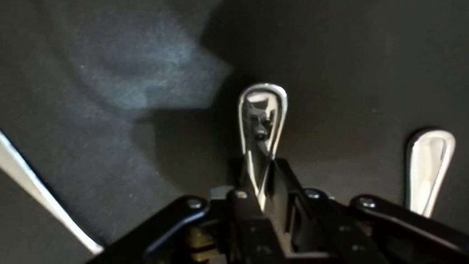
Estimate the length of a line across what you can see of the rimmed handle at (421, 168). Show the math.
True size ≈ 2.3 cm
Edge pixels: (405, 163), (444, 176)
Size in pixels = sqrt((444 - 405)^2 + (176 - 163)^2) = 41 px
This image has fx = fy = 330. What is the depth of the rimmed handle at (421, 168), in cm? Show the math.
Distance = focal length * true size / size in pixels = 330 * 2.3 / 41 = 18.5 cm
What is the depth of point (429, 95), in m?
0.17
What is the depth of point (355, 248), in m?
0.09
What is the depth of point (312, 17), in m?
0.16
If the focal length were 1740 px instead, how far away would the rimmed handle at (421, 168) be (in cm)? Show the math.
Distance = focal length * true size / size in pixels = 1740 * 2.3 / 41 = 97.6 cm
